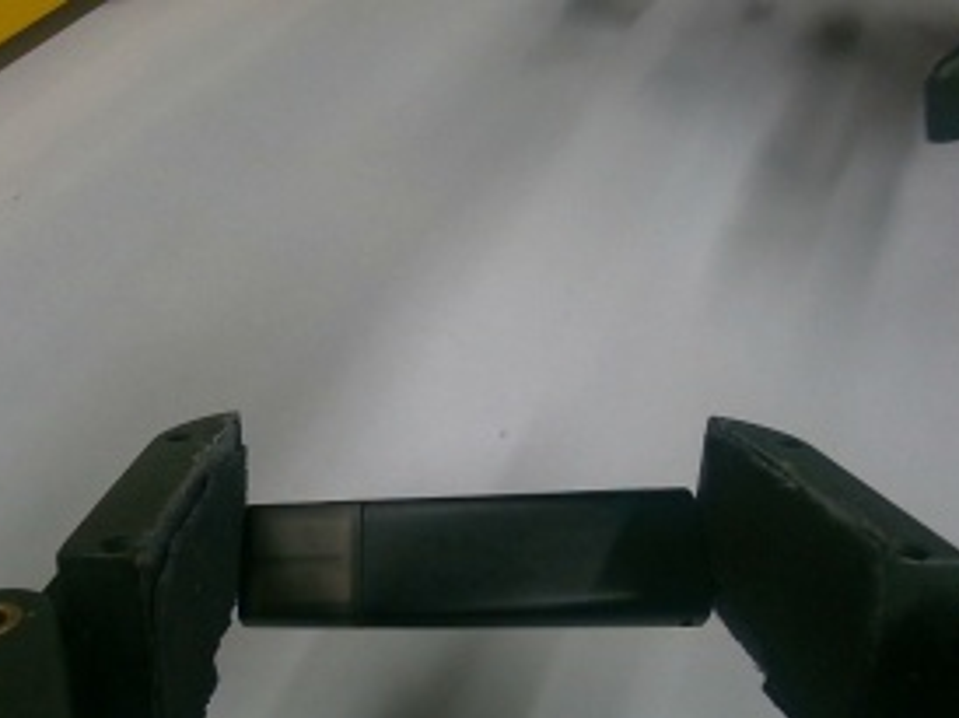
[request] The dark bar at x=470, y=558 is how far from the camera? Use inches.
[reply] Somewhere near 3.4in.
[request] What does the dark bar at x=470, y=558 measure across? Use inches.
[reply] 0.6in
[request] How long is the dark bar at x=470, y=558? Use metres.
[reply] around 0.055m
